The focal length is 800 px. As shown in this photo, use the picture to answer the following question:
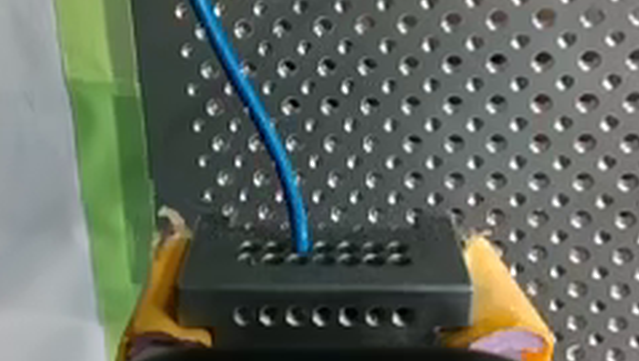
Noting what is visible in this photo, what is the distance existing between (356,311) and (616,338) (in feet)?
1.158

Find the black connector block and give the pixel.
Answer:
(327,298)

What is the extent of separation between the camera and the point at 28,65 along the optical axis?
0.423 m

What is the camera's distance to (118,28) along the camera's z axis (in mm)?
399

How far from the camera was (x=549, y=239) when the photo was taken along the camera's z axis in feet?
1.329

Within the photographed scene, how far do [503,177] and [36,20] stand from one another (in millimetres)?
249

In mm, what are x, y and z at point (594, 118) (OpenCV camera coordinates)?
(127, -29, 374)

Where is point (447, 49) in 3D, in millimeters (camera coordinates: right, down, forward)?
(60, -61, 373)

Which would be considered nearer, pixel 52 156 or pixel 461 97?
pixel 461 97

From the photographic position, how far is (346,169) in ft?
1.344

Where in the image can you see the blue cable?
(231, 65)

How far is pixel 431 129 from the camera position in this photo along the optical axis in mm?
393

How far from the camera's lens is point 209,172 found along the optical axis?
1.398 feet

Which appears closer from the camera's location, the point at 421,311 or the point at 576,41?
the point at 421,311

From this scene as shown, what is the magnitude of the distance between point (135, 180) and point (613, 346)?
268 mm

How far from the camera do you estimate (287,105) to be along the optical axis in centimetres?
40.4

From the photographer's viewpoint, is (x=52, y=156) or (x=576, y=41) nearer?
(x=576, y=41)

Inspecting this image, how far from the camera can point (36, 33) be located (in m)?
0.412
